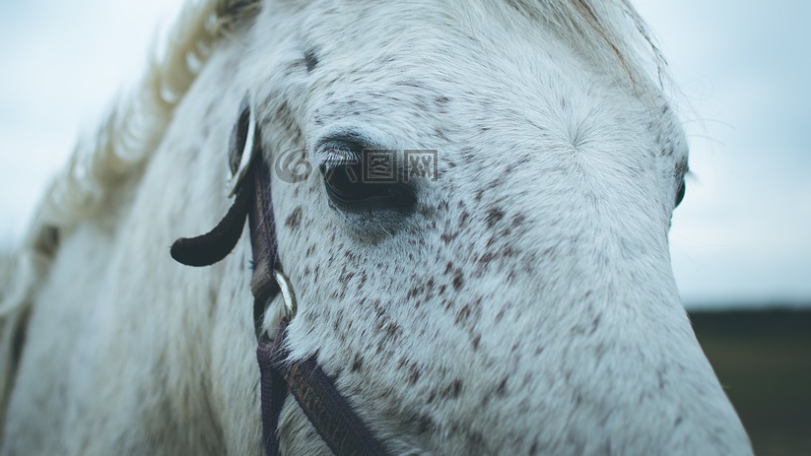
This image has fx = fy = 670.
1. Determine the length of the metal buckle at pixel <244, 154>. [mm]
About 47 mm.
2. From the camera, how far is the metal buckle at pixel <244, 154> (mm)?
About 342 mm.
